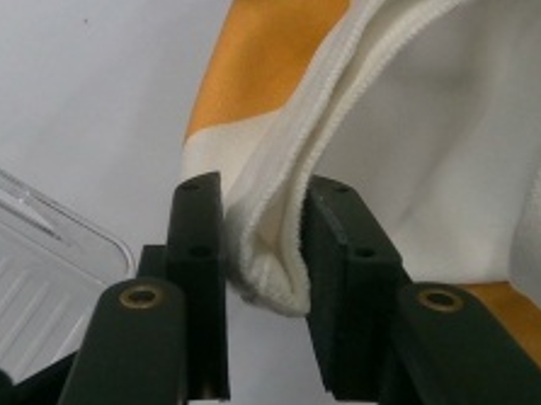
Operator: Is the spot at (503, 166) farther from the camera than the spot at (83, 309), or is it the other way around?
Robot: spot at (83, 309)
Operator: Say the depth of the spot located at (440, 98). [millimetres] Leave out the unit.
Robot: 135
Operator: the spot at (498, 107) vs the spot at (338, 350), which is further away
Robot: spot at (498, 107)
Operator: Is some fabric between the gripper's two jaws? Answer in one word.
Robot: Yes
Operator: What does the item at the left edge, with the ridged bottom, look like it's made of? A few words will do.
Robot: Clear plastic
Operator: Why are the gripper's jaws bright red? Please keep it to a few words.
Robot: They're not red; they're black.
